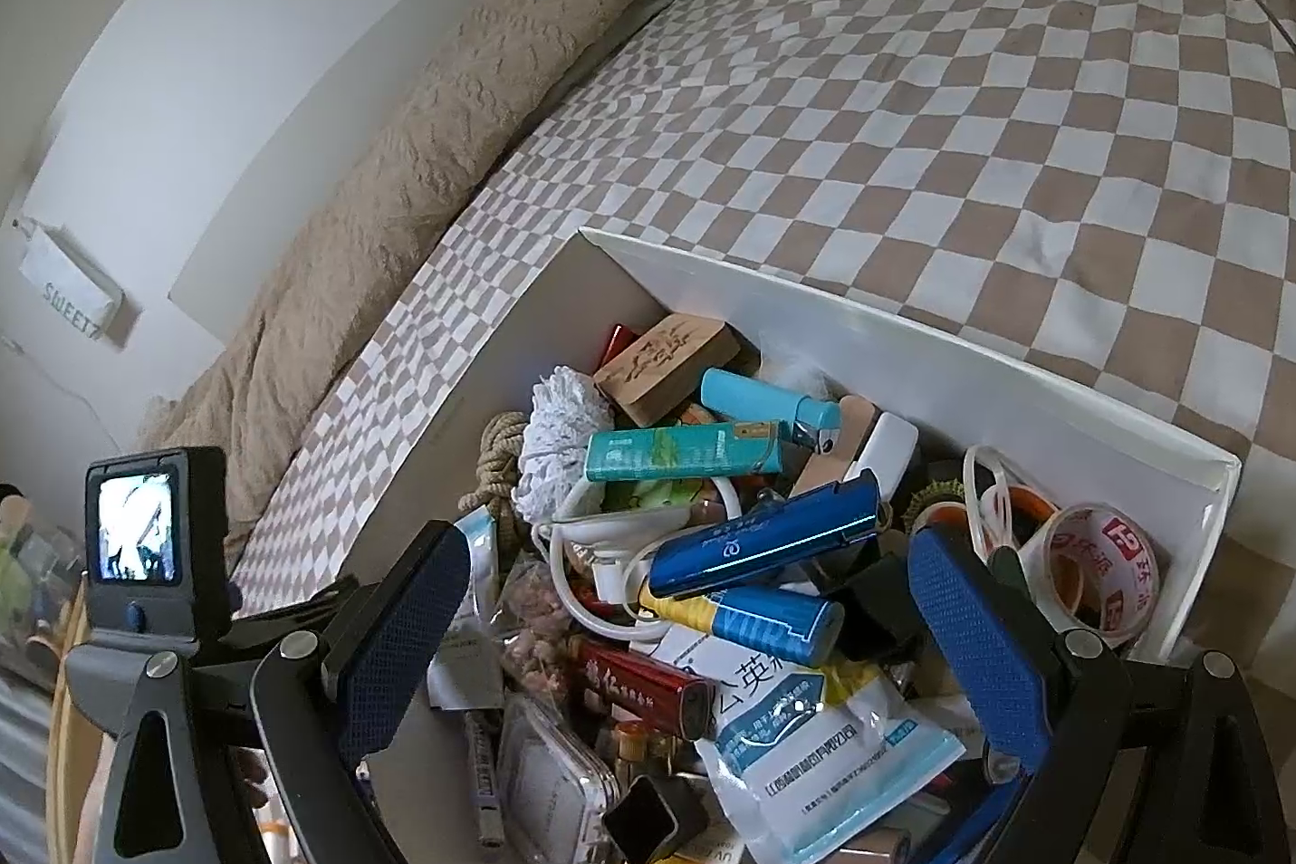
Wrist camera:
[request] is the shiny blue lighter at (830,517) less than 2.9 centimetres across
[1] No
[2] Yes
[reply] 2
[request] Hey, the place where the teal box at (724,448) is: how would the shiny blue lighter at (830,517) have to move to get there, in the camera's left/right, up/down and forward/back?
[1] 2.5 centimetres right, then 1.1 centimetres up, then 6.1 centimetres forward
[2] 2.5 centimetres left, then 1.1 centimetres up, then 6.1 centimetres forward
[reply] 2
